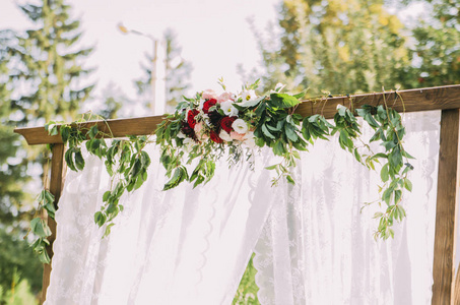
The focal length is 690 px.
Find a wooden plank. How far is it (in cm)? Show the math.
Location: (102, 125)
Opposite edges: (14, 131), (163, 119)
Size in the image = √((163 - 14)² + (131 - 119)²) = 149 px
Physical size ≈ 72.2 cm
Depth = focal length · physical size / size in the image = 690 · 72.2 / 149 = 334.3 cm
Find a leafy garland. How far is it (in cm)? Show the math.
Location: (241, 138)
Opposite edges: (67, 160), (402, 135)
Size in the image = √((402 - 67)² + (160 - 135)²) = 336 px
Physical size ≈ 145.4 cm
Depth = focal length · physical size / size in the image = 690 · 145.4 / 336 = 298.6 cm
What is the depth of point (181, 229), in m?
3.216
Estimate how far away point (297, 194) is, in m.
3.048
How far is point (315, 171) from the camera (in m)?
3.039
